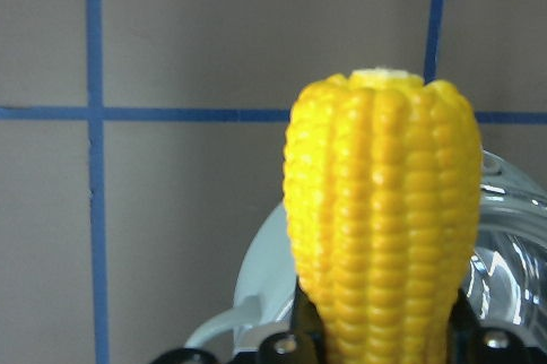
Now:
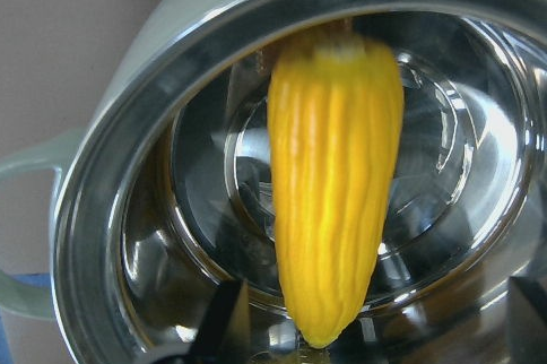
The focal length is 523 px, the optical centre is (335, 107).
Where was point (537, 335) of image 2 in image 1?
on the gripper
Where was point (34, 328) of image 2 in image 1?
out of view
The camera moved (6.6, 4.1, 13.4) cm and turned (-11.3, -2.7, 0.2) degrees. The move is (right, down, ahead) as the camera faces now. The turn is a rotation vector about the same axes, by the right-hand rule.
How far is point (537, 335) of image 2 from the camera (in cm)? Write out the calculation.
In image 1: it moves with the camera, so can't triangulate
Depth by eye: about 12.2 cm
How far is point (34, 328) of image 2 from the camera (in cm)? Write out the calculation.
In image 1: out of view, so can't triangulate
Depth by eye: about 34.7 cm
